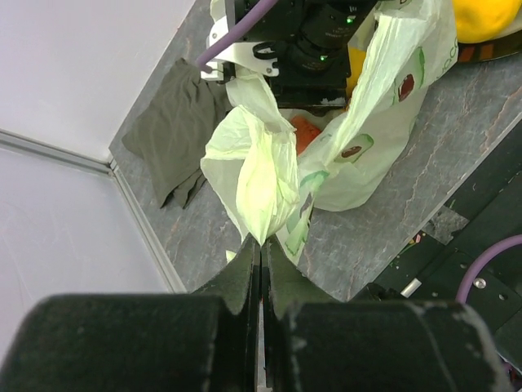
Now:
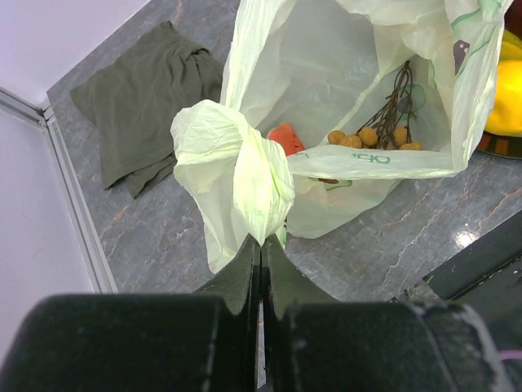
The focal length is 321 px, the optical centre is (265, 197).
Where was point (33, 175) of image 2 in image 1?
[110, 214]
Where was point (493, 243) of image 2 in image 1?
[507, 148]
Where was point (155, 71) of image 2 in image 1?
[177, 100]
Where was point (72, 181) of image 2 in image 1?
[137, 210]
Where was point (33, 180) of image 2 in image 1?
[110, 217]
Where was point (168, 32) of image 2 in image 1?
[182, 66]
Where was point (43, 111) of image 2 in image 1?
[109, 163]
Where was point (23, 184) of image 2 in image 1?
[103, 221]
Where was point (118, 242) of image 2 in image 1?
[178, 248]
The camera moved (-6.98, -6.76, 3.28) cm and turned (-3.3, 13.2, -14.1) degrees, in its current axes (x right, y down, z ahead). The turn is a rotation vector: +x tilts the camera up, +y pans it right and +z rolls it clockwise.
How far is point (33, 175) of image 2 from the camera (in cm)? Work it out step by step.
In image 1: (110, 214)
Lens distortion: small
With the camera's turn undone = (110, 214) rotated by (3.3, -13.2, 14.1) degrees = (9, 142)
Parallax in y = 142 - 175 = -33 px
Pixels from centre = 142 - 197 = -55 px
Depth = (focal length × move down - pixels from centre × move ahead) / parallax = (321 × (-6.76) - (-55) × 3.28) / (-33) = (-2169.96 - (-180.4)) / (-33) = -1989.56 / (-33) = 60.3 cm
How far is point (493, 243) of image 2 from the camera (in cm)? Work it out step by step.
In image 1: (507, 148)
Lens distortion: small
With the camera's turn undone = (507, 148) rotated by (3.3, -13.2, 14.1) degrees = (414, 181)
Parallax in x = 414 - 493 = -79 px
Pixels from centre = 414 - 265 = 149 px
Depth = (focal length × move right - pixels from centre × move ahead) / parallax = (321 × (-6.98) - 149 × 3.28) / (-79) = (-2240.58 - 488.72) / (-79) = -2729.3 / (-79) = 34.5 cm
